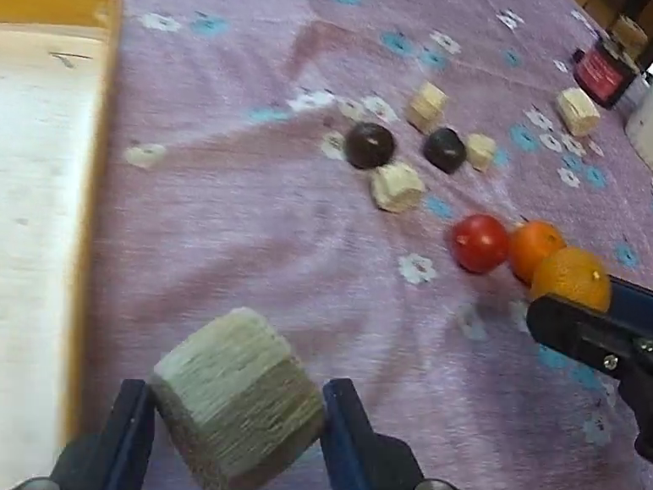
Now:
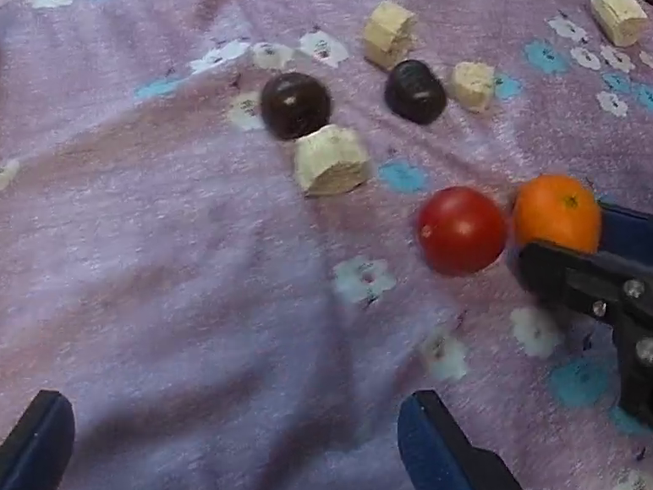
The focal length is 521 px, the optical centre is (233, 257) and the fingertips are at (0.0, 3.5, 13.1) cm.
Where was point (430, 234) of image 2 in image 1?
[465, 241]
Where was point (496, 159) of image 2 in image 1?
[496, 203]
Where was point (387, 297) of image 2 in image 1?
[433, 282]
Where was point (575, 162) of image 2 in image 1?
[544, 213]
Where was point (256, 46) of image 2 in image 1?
[340, 99]
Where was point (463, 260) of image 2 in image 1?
[484, 261]
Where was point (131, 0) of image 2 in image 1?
[232, 41]
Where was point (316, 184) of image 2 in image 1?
[391, 201]
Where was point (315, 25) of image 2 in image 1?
[372, 91]
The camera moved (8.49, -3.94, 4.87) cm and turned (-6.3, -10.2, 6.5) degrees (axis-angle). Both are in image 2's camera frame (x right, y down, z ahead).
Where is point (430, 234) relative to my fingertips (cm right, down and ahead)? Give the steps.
Match in image 1: (465, 241)
Lens distortion: too large to triangulate
Depth ≈ 15.9 cm
Right of the camera ≈ 6.3 cm
Down from the camera ≈ -0.7 cm
From the fingertips = (right, down, depth) - fingertips = (6.3, -0.7, 15.9) - (0.0, 3.5, 13.1) = (6.3, -4.2, 2.8) cm
Is that point where the fingertips would close? no
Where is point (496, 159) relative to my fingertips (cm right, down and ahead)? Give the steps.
Match in image 1: (496, 203)
Lens distortion: too large to triangulate
Depth ≈ 18.8 cm
Right of the camera ≈ 10.6 cm
Down from the camera ≈ -4.0 cm
From the fingertips = (right, down, depth) - fingertips = (10.6, -4.0, 18.8) - (0.0, 3.5, 13.1) = (10.6, -7.5, 5.7) cm
Is that point where the fingertips would close? no
